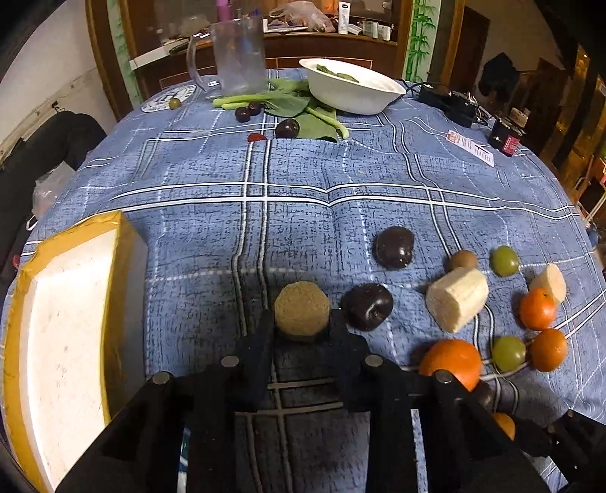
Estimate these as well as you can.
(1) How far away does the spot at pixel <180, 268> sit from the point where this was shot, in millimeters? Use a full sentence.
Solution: Measured from the camera, the spot at pixel <180, 268> is 143 mm away.
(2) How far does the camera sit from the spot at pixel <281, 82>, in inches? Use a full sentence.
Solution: The distance between the lens and the spot at pixel <281, 82> is 11.9 in.
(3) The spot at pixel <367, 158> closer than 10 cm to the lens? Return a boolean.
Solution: False
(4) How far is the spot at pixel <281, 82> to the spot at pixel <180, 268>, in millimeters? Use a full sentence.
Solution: In the real scene, the spot at pixel <281, 82> and the spot at pixel <180, 268> are separated by 336 mm, point to point.
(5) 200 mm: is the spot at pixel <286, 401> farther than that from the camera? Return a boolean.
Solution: False
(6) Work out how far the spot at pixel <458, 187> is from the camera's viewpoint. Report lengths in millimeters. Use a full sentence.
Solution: Along the camera's viewing axis, the spot at pixel <458, 187> is 193 mm out.
